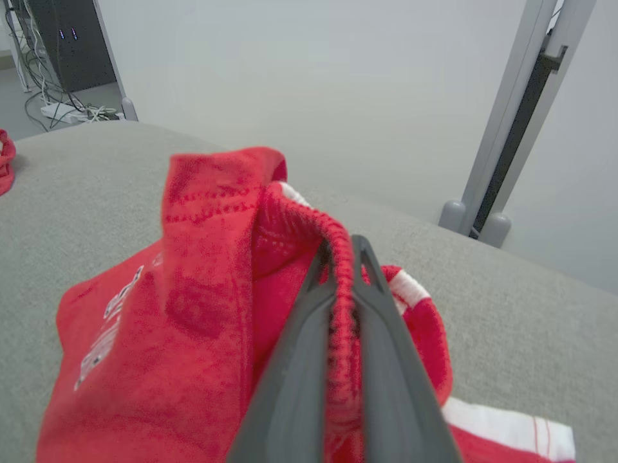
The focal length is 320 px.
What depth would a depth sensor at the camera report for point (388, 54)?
48.6 centimetres or so.
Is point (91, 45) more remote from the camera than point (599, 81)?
Yes.
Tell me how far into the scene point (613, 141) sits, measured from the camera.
Point (613, 141) sits about 36.8 centimetres away.
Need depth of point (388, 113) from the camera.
53.0 centimetres.
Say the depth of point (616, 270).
Somewhere near 43.1 centimetres.
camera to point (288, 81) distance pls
About 61.7 centimetres.
